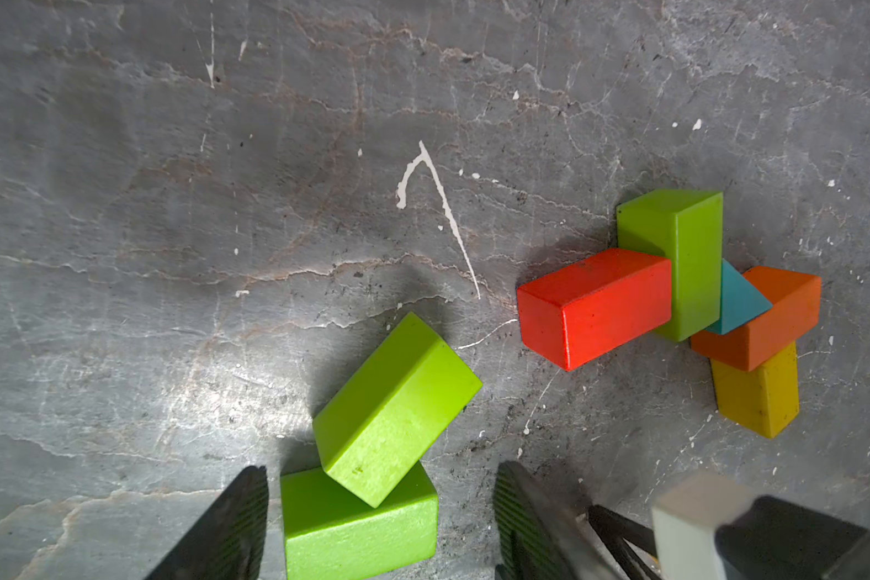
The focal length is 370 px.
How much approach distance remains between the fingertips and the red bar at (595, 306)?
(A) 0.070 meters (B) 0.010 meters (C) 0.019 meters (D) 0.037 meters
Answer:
(A)
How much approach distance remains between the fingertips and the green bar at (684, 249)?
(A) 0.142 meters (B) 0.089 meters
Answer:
(B)
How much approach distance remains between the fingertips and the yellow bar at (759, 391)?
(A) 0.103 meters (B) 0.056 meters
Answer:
(A)
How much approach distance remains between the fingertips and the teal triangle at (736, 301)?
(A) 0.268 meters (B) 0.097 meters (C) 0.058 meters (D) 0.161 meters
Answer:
(B)
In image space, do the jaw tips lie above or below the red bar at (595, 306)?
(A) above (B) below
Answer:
(B)
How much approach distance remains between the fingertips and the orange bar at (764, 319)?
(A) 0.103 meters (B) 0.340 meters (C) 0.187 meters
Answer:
(A)
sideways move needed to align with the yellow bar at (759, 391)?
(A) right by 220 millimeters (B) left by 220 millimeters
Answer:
(A)
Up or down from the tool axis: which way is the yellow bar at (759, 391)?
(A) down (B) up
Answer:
(A)
